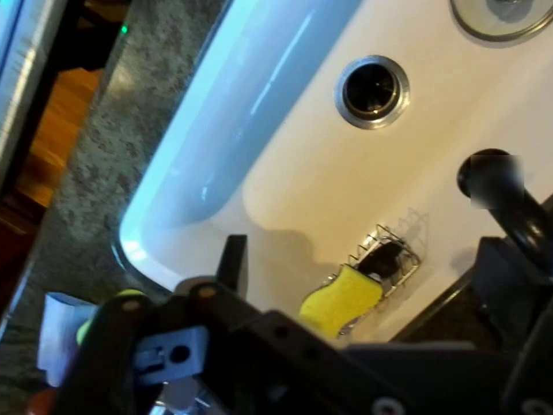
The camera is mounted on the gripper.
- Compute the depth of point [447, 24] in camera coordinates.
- Roughly 603 mm.
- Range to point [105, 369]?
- Roughly 87 mm.
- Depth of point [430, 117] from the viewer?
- Roughly 660 mm.
